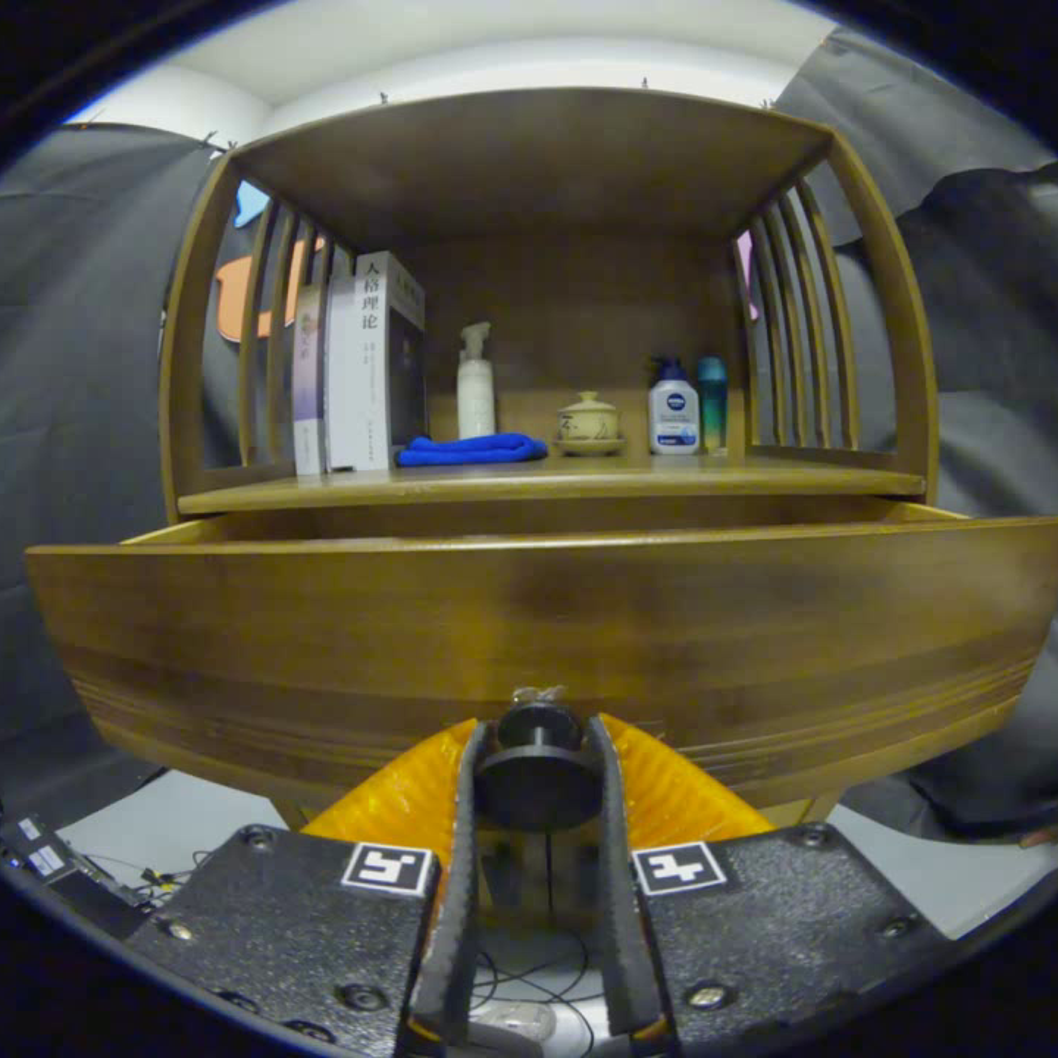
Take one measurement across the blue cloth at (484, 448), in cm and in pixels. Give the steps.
Actual size: about 14.6 cm
Endpoints: (400, 452), (545, 446)
Apparent size = sqrt((545 - 400)^2 + (452 - 446)^2) = 145 px
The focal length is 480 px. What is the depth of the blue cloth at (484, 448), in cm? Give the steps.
Depth = focal length * actual size / apparent size = 480 * 14.6 / 145 = 48.3 cm
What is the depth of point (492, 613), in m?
0.13
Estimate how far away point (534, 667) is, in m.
0.14
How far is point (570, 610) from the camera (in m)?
0.13
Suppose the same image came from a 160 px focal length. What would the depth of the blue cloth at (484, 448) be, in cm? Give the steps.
Depth = focal length * actual size / apparent size = 160 * 14.6 / 145 = 16.1 cm
